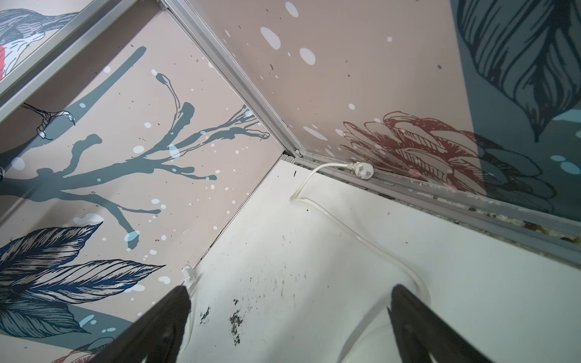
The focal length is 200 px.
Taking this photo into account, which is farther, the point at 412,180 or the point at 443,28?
the point at 412,180

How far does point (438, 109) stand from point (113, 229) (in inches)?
23.64

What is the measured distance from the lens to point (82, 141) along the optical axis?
38.3 centimetres

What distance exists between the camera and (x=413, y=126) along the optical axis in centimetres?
23.6

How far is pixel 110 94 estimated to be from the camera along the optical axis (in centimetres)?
38.6

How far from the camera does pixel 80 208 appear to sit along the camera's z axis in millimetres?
406

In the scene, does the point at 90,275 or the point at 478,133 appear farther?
the point at 90,275

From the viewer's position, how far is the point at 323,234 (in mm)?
323

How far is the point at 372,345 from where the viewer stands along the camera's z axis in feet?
0.677

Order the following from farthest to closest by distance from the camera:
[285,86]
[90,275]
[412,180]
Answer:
1. [90,275]
2. [285,86]
3. [412,180]

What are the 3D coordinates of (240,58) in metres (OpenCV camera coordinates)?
(-0.098, -0.221, 0.404)

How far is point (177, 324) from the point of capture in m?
0.086

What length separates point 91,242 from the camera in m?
0.426

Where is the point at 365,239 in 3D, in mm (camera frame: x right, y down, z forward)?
(103, 77, 275)

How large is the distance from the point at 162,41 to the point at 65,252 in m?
0.440

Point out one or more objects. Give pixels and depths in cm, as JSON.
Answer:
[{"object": "white corded plug", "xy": [362, 169], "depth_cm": 38.5}]

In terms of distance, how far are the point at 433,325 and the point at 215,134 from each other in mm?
506

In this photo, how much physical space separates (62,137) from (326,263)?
1.655 feet
